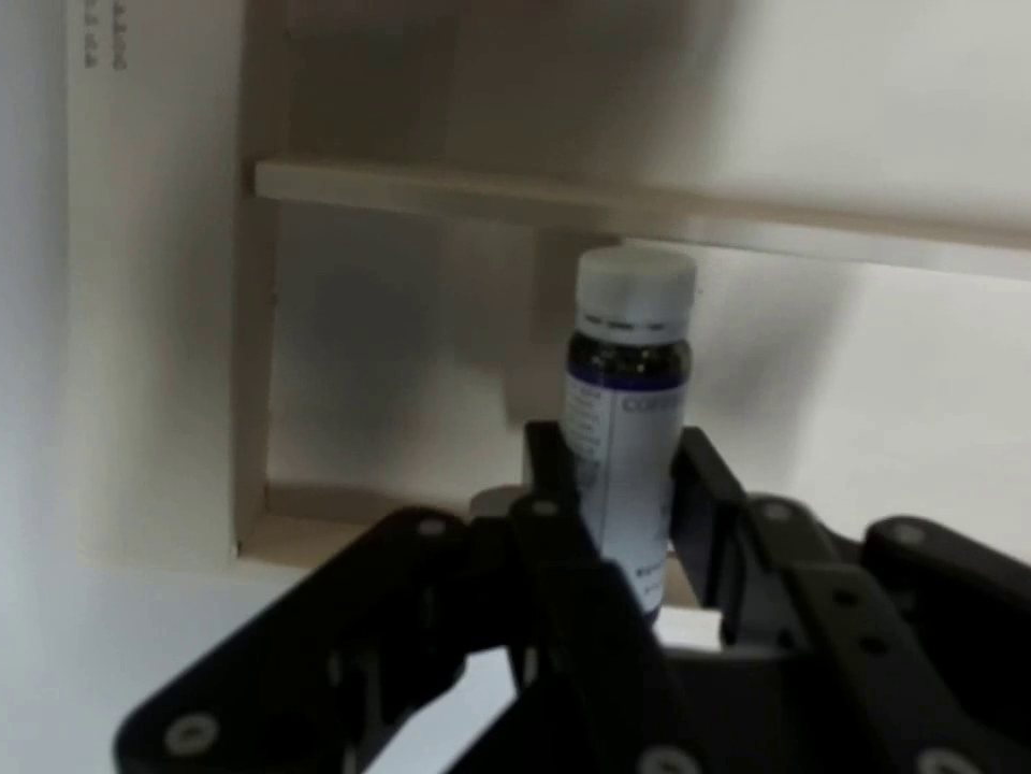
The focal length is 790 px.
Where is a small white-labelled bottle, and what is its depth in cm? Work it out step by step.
Pixel: (636, 281)
Opposite edges: (560, 421), (680, 435)
Span in pixels = sqrt((680 - 560)**2 + (435 - 421)**2) = 121 px
Actual span ~ 2.3 cm
Distance = focal length * actual span / span in pixels = 790 * 2.3 / 121 = 15.0 cm
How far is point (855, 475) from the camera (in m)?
0.195
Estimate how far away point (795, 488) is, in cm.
19.6
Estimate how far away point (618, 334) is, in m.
0.146
